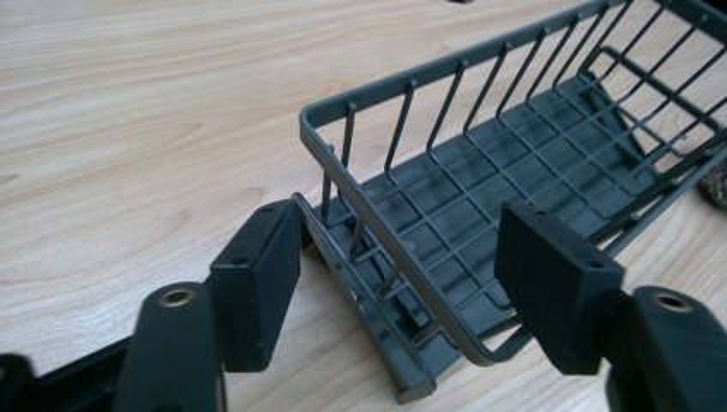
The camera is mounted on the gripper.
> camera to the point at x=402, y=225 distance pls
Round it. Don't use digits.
twenty-one centimetres
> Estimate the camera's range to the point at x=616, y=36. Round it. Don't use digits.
thirty-seven centimetres
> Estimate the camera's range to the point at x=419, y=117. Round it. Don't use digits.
twenty-seven centimetres
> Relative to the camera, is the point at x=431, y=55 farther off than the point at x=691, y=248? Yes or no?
yes
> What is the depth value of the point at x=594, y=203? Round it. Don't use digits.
twenty-three centimetres
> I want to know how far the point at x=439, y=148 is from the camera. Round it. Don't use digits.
twenty-five centimetres
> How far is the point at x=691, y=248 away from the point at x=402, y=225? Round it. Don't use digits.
twenty centimetres
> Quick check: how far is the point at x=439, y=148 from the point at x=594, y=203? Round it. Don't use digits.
ten centimetres
